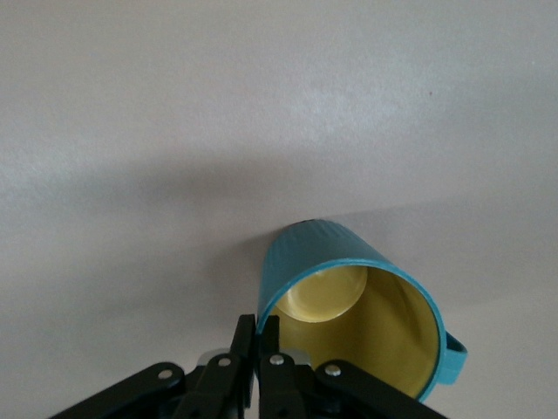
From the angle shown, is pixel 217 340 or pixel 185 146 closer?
pixel 185 146

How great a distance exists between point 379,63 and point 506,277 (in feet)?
0.560

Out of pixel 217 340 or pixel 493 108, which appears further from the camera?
pixel 217 340

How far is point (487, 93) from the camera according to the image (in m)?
0.210

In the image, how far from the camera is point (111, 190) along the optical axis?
0.711ft

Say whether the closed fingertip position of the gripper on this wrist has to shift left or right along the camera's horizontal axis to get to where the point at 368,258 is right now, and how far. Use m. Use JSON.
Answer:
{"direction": "right", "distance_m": 0.047}

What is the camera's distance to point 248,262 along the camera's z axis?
228 millimetres

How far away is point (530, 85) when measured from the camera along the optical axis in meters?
0.210

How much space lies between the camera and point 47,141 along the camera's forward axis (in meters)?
0.210

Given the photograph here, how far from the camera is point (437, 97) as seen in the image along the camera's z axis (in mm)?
210

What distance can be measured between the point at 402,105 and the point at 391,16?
5.2 centimetres

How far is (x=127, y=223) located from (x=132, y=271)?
3.3 cm

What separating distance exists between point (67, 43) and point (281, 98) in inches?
5.17

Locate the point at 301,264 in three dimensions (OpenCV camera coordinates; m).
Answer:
(0.009, 0.023, 0.145)

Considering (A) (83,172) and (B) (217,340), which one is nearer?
(A) (83,172)

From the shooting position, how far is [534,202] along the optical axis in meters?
0.225

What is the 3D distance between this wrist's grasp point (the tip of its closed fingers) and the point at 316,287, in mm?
74

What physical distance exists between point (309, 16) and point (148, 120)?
4.58 inches

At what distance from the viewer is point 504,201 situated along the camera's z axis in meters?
0.224

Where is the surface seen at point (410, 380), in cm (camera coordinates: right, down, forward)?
(6.0, 7.8, 15.5)

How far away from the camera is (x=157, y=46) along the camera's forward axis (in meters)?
0.201

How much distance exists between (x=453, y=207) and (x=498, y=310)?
0.085 m

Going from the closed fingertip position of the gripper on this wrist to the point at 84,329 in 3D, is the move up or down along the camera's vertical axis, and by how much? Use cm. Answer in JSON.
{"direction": "down", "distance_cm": 2.4}

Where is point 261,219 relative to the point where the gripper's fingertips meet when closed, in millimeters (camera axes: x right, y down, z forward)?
(-2, -54, 59)

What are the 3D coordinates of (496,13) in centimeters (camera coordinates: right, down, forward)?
(13.0, -11.9, 20.1)
